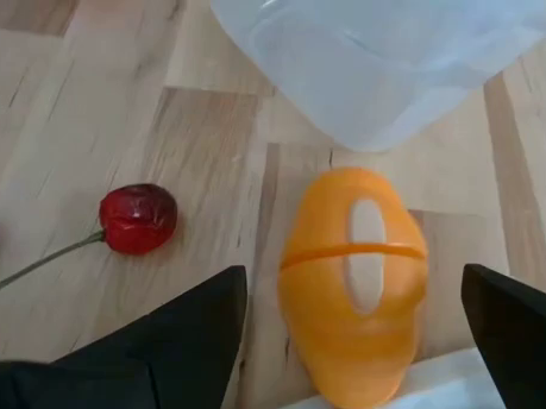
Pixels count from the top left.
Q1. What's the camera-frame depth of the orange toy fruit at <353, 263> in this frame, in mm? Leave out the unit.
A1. 97

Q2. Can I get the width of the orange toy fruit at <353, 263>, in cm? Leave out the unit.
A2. 3.8

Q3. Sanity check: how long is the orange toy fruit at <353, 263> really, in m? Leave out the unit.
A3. 0.065

